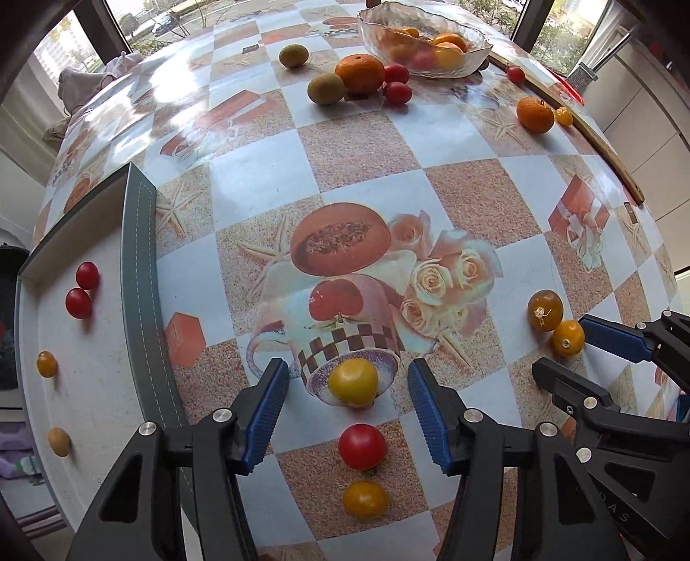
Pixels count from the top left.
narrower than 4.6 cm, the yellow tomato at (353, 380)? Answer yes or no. Yes
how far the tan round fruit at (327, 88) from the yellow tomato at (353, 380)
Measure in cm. 18.5
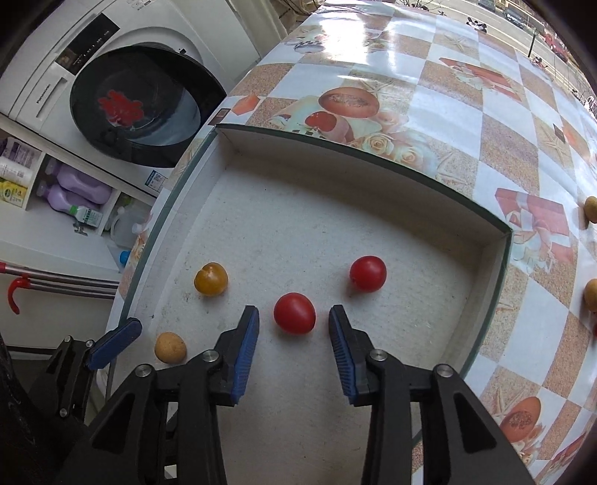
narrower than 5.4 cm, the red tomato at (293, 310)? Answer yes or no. Yes
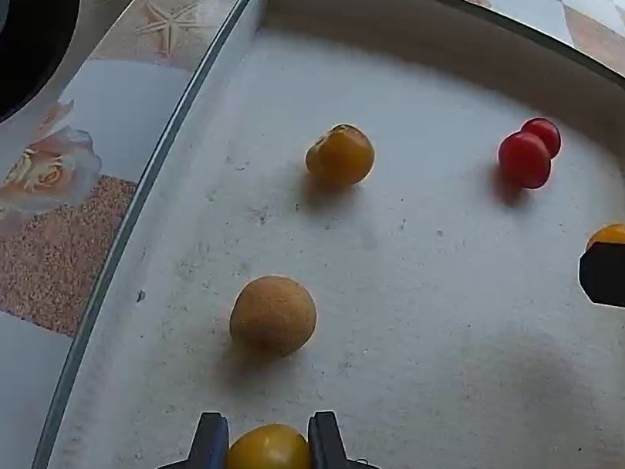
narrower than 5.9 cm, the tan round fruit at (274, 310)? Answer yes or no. Yes
